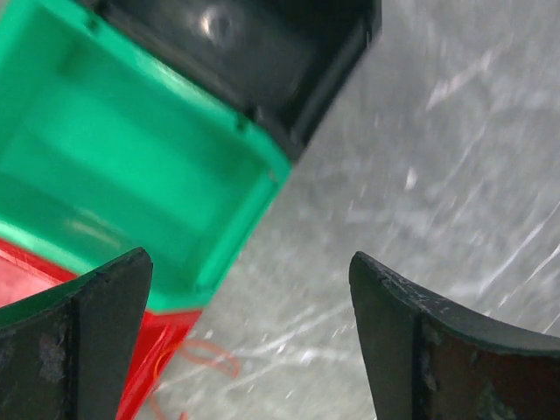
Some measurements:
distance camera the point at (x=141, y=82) 0.262m
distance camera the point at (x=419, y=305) 0.092m
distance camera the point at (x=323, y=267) 0.333m
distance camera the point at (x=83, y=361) 0.092m
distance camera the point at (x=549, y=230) 0.405m
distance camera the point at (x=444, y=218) 0.363m
